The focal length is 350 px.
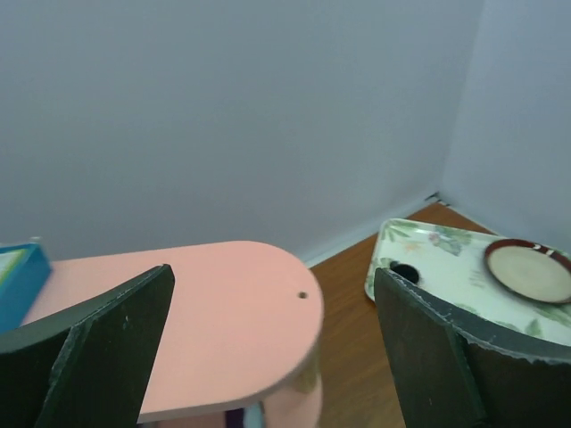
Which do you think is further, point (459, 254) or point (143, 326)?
point (459, 254)

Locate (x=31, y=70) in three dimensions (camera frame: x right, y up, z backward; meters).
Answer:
(-0.308, 0.173, -0.408)

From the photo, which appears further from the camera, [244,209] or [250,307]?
[244,209]

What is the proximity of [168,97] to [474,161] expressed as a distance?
2.703 ft

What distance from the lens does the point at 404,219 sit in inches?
37.59

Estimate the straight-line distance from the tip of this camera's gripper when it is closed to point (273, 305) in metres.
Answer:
0.182

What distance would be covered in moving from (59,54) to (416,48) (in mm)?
658

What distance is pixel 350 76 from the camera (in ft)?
2.226

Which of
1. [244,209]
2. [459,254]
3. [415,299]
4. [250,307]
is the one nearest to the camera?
[415,299]

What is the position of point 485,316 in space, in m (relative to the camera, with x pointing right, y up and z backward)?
(0.400, -0.204, -0.708)

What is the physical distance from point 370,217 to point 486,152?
35.1 cm

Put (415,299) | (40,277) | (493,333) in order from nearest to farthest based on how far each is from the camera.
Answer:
1. (493,333)
2. (415,299)
3. (40,277)

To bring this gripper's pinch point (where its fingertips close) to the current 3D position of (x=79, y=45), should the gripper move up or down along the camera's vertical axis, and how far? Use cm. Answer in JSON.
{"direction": "up", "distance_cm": 23.5}

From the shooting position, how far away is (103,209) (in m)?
0.539

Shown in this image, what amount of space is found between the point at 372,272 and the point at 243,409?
1.670ft

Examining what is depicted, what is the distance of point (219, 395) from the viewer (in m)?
0.258

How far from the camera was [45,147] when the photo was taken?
1.491ft

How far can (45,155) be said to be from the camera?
0.459 meters

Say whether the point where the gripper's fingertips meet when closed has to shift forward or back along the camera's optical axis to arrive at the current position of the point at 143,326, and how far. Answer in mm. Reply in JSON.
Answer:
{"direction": "back", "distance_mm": 29}

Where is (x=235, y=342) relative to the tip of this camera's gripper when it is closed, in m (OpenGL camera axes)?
(-0.039, -0.082, -0.144)

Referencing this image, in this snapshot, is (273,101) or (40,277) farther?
(273,101)

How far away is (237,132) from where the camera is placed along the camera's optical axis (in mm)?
603

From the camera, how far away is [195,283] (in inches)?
13.70

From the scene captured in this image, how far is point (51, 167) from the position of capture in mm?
470

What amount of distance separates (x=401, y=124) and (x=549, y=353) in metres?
0.839

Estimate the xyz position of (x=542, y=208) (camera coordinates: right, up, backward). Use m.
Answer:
(0.619, 0.022, -0.846)

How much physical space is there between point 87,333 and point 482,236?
3.182ft
